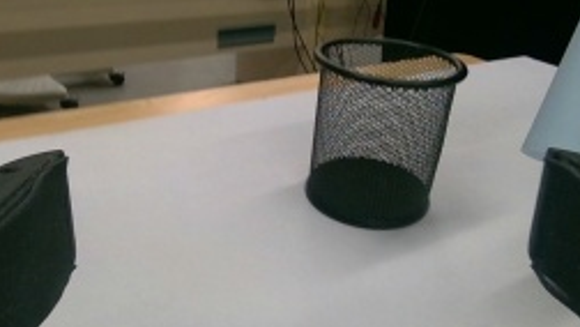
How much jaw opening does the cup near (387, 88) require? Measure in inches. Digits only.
3.0

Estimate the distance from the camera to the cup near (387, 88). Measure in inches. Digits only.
10.4

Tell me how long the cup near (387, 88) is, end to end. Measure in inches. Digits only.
4.9

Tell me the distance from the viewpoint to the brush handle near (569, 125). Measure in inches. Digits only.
8.7

